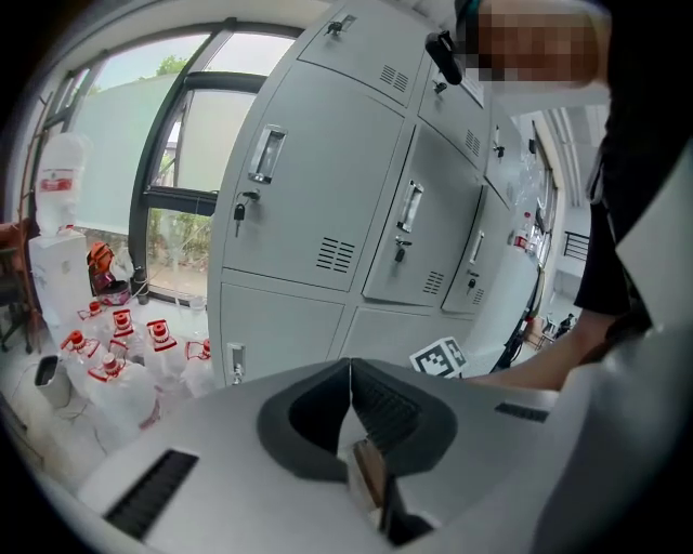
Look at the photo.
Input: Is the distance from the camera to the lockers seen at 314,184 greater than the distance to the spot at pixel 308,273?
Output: nope
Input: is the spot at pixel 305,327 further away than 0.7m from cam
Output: nope
